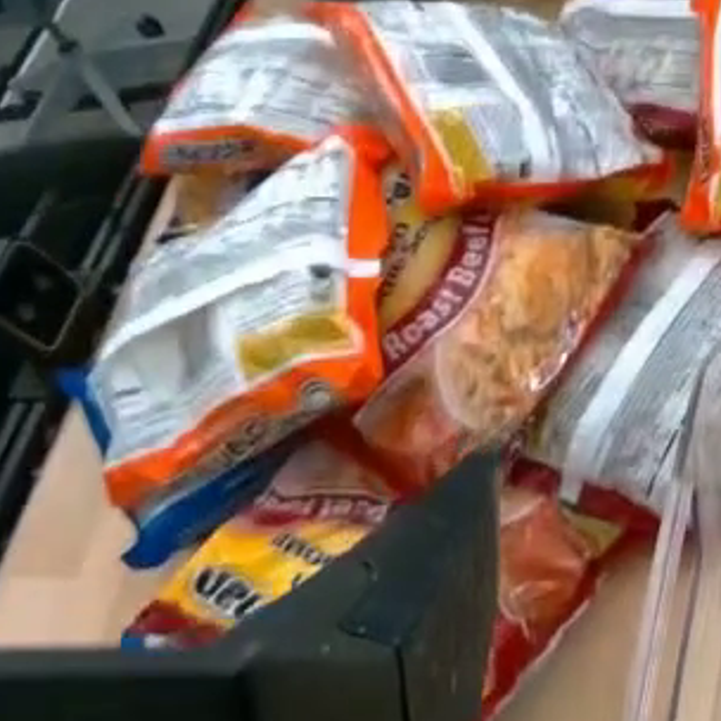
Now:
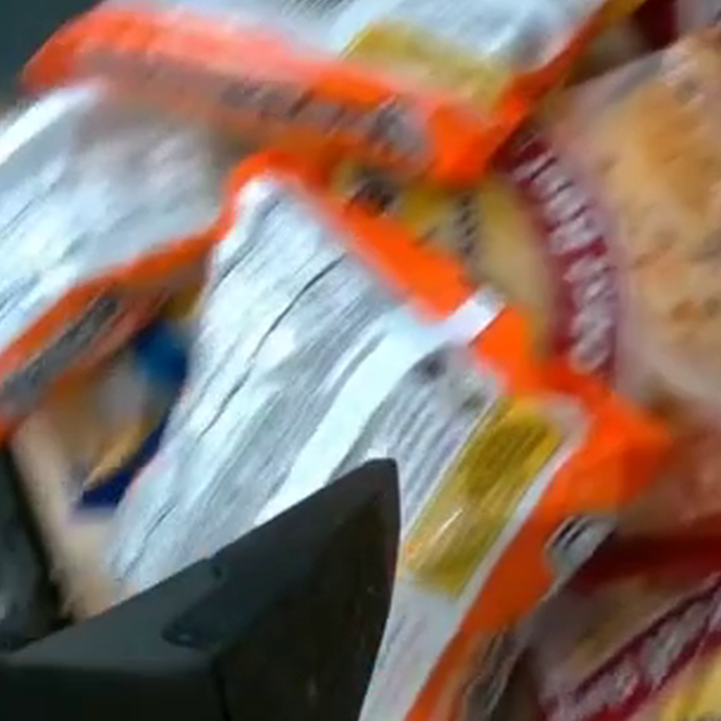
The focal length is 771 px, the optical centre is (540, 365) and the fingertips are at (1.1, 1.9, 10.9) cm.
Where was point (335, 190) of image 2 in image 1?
[385, 174]
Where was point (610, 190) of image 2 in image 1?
[499, 269]
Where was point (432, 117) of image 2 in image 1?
[435, 168]
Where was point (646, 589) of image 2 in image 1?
[360, 478]
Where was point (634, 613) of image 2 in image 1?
[342, 483]
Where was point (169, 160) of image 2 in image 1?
[331, 97]
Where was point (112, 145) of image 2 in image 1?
[314, 70]
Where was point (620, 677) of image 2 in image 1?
[306, 505]
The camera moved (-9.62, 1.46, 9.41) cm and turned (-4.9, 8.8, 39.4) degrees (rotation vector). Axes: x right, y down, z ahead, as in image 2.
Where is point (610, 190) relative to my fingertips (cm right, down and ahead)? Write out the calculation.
In image 1: (499, 269)
Lens distortion: small
Without the rotation = (499, 269) rotated by (4.9, -8.8, -39.4) degrees = (310, 293)
Disparity in x = 310 - 610 = -300 px
Pixels from centre = 310 - 540 = -230 px
Depth = (focal length * move right - pixels from centre * move ahead) / disparity = (771 * (-9.62) - (-230) * 9.41) / (-300) = (-7417.02 - (-2164.3)) / (-300) = -5252.72 / (-300) = 17.5 cm
Right of the camera = (x - centre x) * depth / focal length = (610 - 540) * 17.5 / 771 = 1.6 cm
Down from the camera = (y - centre y) * depth / focal length = (190 - 365) * 17.5 / 771 = -4.0 cm
Offset = (right, down, depth) - fingertips = (1.6, -4.0, 17.5) - (1.1, 1.9, 10.9) = (0.5, -5.9, 6.6) cm
If I closed now, would that point be between the fingertips? no
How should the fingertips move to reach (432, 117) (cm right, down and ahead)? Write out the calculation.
In image 1: (435, 168)
Lens distortion: small
Without the rotation = (435, 168) rotated by (4.9, -8.8, -39.4) degrees = (184, 252)
Disparity in x = 184 - 432 = -248 px
Pixels from centre = 184 - 540 = -356 px
Depth = (focal length * move right - pixels from centre * move ahead) / disparity = (771 * (-9.62) - (-356) * 9.41) / (-248) = (-7417.02 - (-3349.96)) / (-248) = -4067.06 / (-248) = 16.4 cm
Right of the camera = (x - centre x) * depth / focal length = (432 - 540) * 16.4 / 771 = -2.3 cm
Down from the camera = (y - centre y) * depth / focal length = (117 - 365) * 16.4 / 771 = -5.3 cm
Offset = (right, down, depth) - fingertips = (-2.3, -5.3, 16.4) - (1.1, 1.9, 10.9) = (-3.4, -7.2, 5.5) cm
If I closed now, would that point be between the fingertips? no
